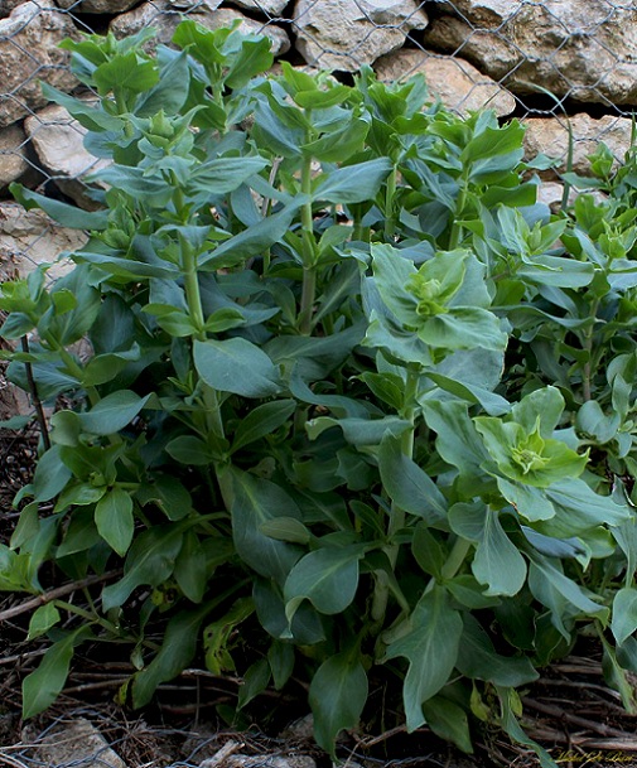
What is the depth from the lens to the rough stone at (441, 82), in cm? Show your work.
Edge pixels: (383, 56), (513, 112)
Physical span across the view ≈ 33.4 cm
Apparent span = √((513 - 383)² + (112 - 56)²) = 142 px
Focal length ≈ 820 px
Depth = focal length · physical span / apparent span = 820 · 33.4 / 142 = 192.9 cm
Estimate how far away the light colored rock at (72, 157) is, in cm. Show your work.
Edge pixels: (26, 118), (97, 207)
Physical span across the view ≈ 24.0 cm
Apparent span = √((97 - 26)² + (207 - 118)²) = 114 px
Depth = focal length · physical span / apparent span = 820 · 24.0 / 114 = 172.6 cm
